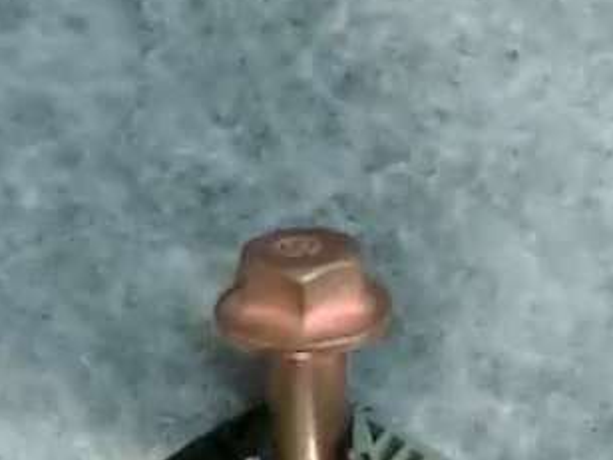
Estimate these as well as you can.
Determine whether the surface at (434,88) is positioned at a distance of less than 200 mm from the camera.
yep
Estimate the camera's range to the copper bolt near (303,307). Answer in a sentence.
In this image, the depth of the copper bolt near (303,307) is roughly 102 mm.
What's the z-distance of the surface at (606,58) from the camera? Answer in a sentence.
The photo places the surface at (606,58) at a depth of 111 mm.
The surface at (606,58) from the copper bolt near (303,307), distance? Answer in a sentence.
The distance separating the surface at (606,58) and the copper bolt near (303,307) is roughly 48 mm.
